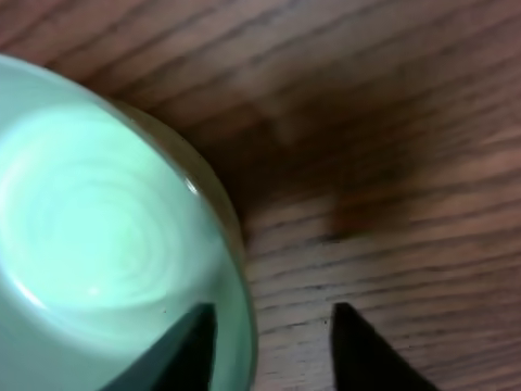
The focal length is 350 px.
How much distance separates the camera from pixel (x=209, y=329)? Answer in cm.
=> Somewhere near 9.0 centimetres.
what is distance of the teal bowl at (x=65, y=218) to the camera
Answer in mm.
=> I'd say 123 millimetres.
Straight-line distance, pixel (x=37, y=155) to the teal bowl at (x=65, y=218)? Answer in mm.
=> roughly 23 millimetres
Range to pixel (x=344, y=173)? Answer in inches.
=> Approximately 4.3 inches.
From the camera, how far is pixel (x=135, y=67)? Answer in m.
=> Roughly 0.109 metres.
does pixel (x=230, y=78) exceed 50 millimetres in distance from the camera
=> Yep.
